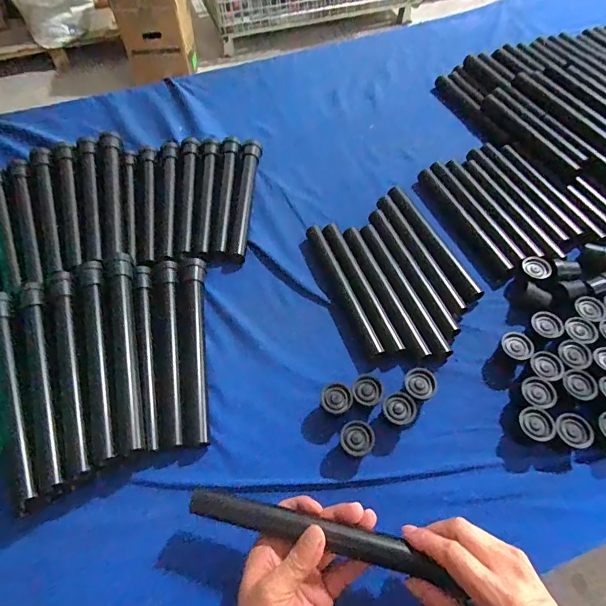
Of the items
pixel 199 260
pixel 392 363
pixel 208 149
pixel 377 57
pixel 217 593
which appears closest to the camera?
pixel 217 593

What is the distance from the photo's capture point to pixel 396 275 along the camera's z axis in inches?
20.95

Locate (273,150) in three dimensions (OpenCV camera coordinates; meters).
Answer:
(-0.051, -0.266, 0.697)

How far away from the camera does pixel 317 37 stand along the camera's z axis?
2093 mm

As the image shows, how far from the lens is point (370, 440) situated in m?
0.41

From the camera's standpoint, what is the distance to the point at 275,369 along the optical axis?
18.99 inches

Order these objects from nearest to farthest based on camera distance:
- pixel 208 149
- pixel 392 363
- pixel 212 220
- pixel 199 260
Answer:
pixel 392 363 → pixel 199 260 → pixel 212 220 → pixel 208 149

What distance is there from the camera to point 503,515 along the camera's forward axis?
399 millimetres

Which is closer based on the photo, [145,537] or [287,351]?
[145,537]

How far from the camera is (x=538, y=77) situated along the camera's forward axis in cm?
69.5

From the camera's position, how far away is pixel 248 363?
48.7 centimetres

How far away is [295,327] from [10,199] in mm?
464

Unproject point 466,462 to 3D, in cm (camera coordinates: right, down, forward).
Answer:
(17.4, 17.0, 42.5)

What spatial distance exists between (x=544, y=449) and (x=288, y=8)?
2.20m

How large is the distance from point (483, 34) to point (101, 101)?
83.5 cm

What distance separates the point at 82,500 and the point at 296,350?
27.0 centimetres

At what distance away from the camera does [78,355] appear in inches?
17.81

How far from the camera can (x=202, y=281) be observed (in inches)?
21.06

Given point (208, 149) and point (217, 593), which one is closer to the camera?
point (217, 593)

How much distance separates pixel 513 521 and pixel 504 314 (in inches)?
9.33

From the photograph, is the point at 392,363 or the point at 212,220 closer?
the point at 392,363

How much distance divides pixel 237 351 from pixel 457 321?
28.3cm

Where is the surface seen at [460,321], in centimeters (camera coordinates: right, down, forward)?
(20.2, 2.3, 51.3)
